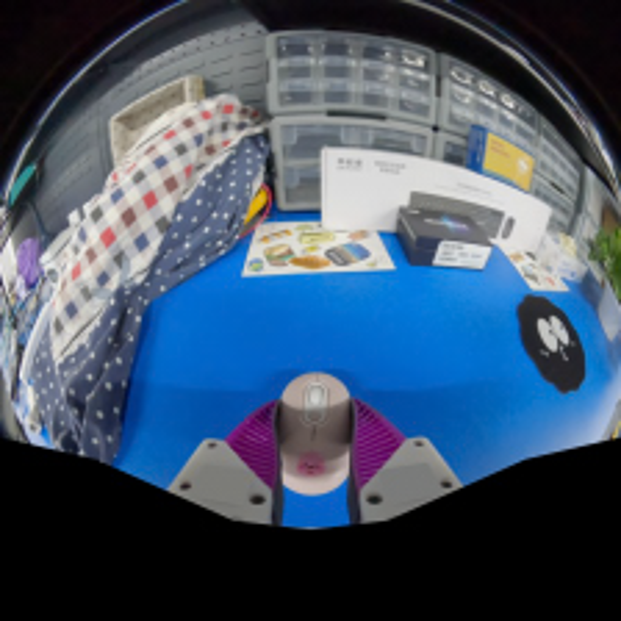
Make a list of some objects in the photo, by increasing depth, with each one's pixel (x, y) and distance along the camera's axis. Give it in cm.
1. black box: [450, 239], 29.6 cm
2. clear plastic drawer cabinet: [450, 148], 31.2 cm
3. clear plastic drawer cabinet: [298, 142], 33.7 cm
4. white box: [361, 189], 34.0 cm
5. sticker sheet: [275, 248], 36.7 cm

